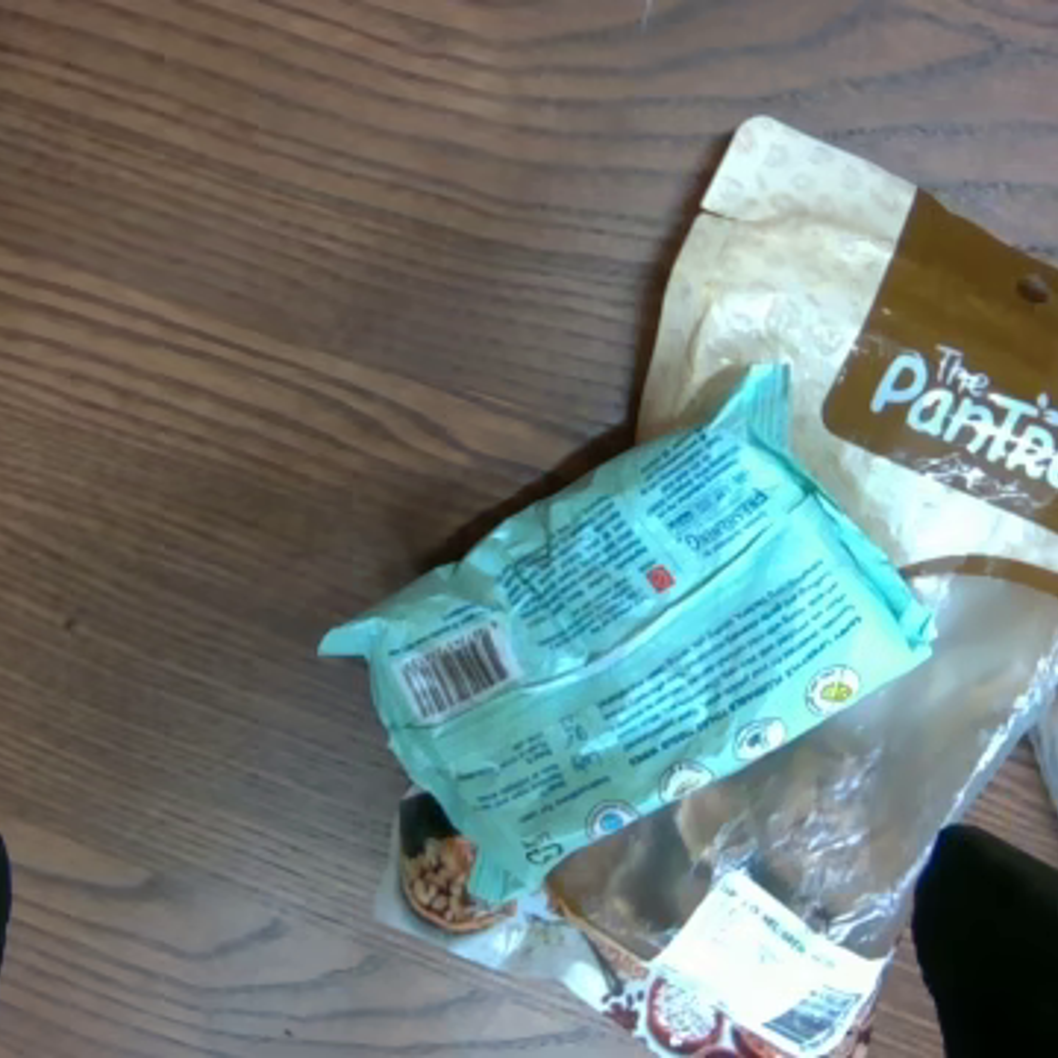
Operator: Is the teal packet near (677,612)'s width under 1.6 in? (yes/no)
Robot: no
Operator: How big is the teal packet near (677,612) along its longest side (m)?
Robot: 0.115 m
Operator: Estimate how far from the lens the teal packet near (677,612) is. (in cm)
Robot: 21.4 cm
